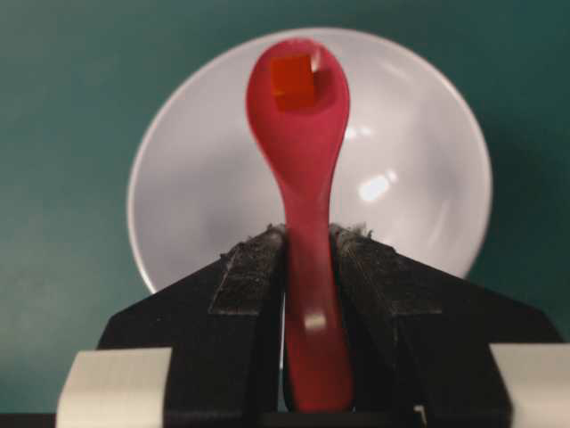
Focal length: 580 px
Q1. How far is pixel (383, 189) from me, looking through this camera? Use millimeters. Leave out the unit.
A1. 291

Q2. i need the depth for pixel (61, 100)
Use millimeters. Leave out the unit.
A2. 364

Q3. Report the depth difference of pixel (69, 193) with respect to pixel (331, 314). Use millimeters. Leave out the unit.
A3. 199

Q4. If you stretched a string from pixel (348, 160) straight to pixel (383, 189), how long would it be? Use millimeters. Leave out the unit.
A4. 25

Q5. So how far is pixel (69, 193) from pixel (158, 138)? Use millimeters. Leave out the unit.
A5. 102

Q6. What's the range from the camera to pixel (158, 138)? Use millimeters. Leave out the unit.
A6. 268

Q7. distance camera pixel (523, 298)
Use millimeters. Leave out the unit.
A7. 277

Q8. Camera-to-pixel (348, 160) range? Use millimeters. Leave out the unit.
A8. 301

